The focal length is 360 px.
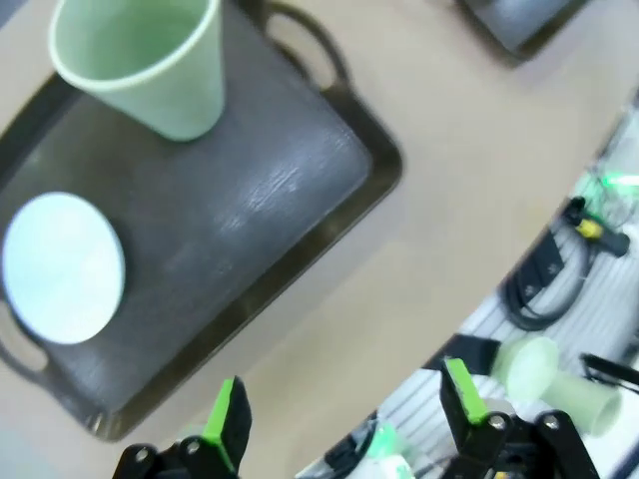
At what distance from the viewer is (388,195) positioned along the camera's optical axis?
0.34 m

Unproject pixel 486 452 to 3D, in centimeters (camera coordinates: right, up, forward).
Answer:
(4.4, -5.2, 7.4)

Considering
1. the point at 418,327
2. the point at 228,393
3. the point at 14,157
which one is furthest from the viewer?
the point at 418,327

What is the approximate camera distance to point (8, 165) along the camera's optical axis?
0.23 metres

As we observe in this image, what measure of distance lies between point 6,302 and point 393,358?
389mm

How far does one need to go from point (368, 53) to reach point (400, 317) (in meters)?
0.27

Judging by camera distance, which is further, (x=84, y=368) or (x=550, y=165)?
(x=550, y=165)

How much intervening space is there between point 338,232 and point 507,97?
0.28 meters

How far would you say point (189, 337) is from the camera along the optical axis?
0.29 metres

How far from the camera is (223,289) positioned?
0.30m

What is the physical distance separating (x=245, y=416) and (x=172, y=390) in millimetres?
216

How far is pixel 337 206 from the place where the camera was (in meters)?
0.32

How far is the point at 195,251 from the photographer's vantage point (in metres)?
0.29

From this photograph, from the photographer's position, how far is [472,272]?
0.38 m

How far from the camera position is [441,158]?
358mm

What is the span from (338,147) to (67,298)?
27.2 cm

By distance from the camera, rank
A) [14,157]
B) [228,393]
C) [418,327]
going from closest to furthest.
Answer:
[228,393] < [14,157] < [418,327]

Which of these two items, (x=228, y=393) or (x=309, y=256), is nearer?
(x=228, y=393)

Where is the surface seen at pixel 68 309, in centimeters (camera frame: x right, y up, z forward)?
(-20.5, -5.2, 25.1)

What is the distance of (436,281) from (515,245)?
0.408ft

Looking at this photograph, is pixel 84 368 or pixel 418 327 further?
pixel 418 327

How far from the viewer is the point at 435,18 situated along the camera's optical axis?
33.6cm

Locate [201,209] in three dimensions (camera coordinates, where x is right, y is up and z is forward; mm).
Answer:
(-93, 32, 289)
